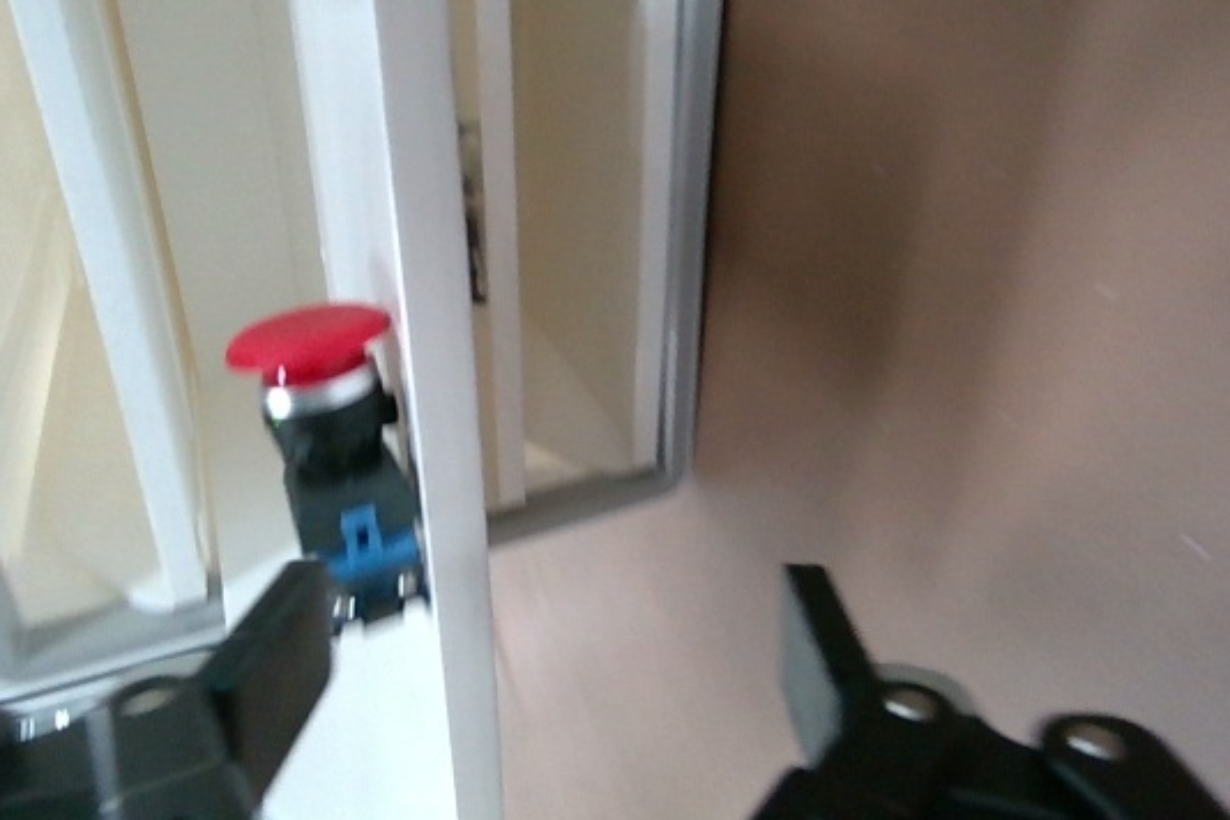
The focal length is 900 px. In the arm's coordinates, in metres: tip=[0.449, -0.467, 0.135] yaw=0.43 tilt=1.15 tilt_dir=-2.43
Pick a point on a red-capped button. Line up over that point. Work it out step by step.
Red-capped button: pixel (298, 346)
Spot straight below the gripper: (1085, 448)
Error right in the image ≈ -0.075 m
Error up in the image ≈ 0.032 m
Image right, in the arm's axes = (cos(yaw), sin(yaw)) = (cos(0.43), sin(0.43)) = (0.909, 0.417)
Image up, in the arm's axes = (-sin(yaw), cos(yaw)) = (-0.417, 0.909)
Move = error right · image right + error up · image up = -0.075 · (0.909, 0.417) + 0.032 · (-0.417, 0.909) = (-0.082, -0.002) m
Goal = tip + move = (0.449, -0.467) + (-0.082, -0.002) = (0.367, -0.469) m
Length of the move = √((-0.082)² + (-0.002)²) = 0.082 m
Lined up before moving (within 0.02 m)? 0.082 ≥ 0.02, so no
